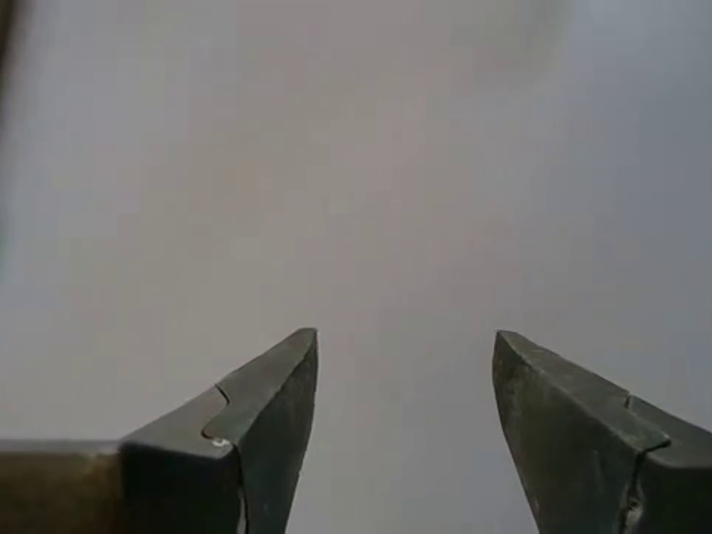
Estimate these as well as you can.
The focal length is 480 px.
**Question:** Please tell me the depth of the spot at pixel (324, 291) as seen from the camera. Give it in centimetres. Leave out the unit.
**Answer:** 29

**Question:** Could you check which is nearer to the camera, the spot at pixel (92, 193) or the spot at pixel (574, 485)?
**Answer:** spot at pixel (574, 485)

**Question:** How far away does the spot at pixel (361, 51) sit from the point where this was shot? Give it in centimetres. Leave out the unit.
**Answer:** 31

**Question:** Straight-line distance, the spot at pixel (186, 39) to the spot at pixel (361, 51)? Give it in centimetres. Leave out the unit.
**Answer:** 12

